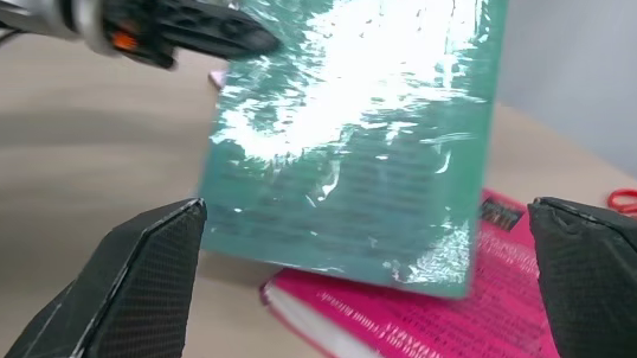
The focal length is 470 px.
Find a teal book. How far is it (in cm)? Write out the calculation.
Location: (349, 140)
Edge pixels: (250, 60), (492, 106)
Size in the image = √((492 − 250)² + (106 − 60)²) = 246 px
True size ≈ 14.5 cm
Depth = focal length × true size / size in the image = 470 × 14.5 / 246 = 27.7 cm
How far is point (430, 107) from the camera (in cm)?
27.3
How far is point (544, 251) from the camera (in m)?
0.10
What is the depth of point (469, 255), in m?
0.25
